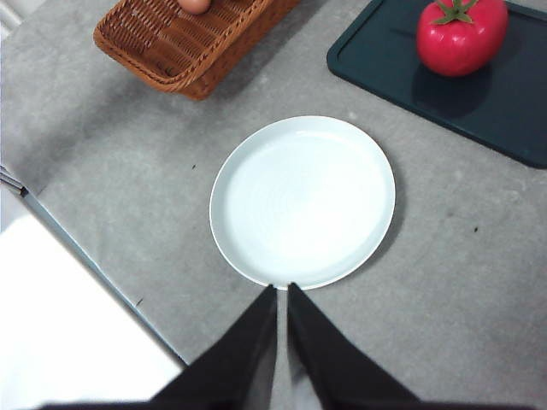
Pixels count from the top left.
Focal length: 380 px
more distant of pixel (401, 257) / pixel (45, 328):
Pixel (45, 328).
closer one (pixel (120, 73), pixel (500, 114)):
Pixel (500, 114).
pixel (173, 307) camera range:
0.385 metres.
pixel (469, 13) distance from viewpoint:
0.346 metres.
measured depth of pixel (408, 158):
0.382 metres.
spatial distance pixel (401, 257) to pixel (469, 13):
0.228 metres.
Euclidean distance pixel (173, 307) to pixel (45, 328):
0.151 metres.
